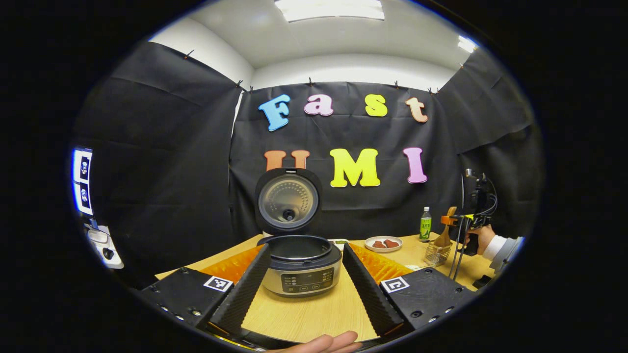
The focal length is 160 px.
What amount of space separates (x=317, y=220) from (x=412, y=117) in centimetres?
118.8

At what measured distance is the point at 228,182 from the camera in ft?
3.35

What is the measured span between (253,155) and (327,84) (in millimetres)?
908

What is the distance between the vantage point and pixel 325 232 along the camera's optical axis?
3.260 ft

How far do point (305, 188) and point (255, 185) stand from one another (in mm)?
654

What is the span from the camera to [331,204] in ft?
3.37

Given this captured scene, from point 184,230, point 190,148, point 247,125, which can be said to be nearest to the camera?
point 184,230

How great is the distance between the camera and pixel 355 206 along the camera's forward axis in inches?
39.73

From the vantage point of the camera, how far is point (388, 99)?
1.05 meters

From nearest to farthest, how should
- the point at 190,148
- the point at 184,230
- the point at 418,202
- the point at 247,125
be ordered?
1. the point at 184,230
2. the point at 190,148
3. the point at 418,202
4. the point at 247,125

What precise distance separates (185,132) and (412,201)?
158.4cm

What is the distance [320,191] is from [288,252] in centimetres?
24.5

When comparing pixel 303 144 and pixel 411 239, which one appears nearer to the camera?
pixel 411 239

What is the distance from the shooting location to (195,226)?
720mm

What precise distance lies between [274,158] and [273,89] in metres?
0.72

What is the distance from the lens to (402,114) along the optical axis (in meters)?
1.02

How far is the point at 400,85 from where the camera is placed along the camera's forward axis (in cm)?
106.0

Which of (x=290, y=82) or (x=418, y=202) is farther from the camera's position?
(x=290, y=82)

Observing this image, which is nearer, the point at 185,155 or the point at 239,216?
the point at 185,155

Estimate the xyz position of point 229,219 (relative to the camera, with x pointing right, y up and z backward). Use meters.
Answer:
(-0.604, -0.336, -0.994)

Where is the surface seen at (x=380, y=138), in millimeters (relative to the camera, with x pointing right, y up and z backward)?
(505, 339, -1047)

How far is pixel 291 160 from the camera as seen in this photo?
1.08 meters

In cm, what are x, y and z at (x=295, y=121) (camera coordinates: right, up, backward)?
(-12.9, 49.3, -110.5)
